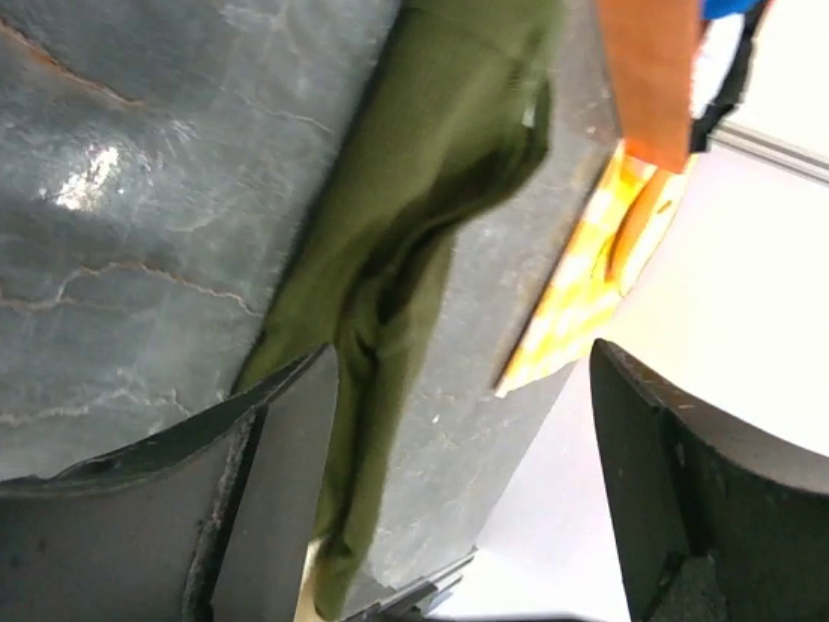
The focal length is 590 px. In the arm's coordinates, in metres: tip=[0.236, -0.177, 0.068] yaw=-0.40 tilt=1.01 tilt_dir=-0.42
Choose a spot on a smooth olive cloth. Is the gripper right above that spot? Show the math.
Smooth olive cloth: pixel (448, 137)
Spot straight below the gripper: (301, 274)
Error right in the picture ≈ 0.053 m
Error up in the picture ≈ 0.018 m
Picture right, in the arm's axes = (cos(yaw), sin(yaw)) = (cos(-0.40), sin(-0.40)) = (0.921, -0.389)
Picture up, in the arm's axes = (-sin(yaw), cos(yaw)) = (0.389, 0.921)
Move = error right × picture right + error up × picture up = 0.053 × (0.921, -0.389) + 0.018 × (0.389, 0.921) = (0.056, -0.004) m
Target = tip + move = (0.236, -0.177) + (0.056, -0.004) = (0.292, -0.181) m
Length of the move = √(0.056² + (-0.004)²) = 0.056 m
Lined up (within 0.02 m)? 0.056 ≥ 0.02, so no
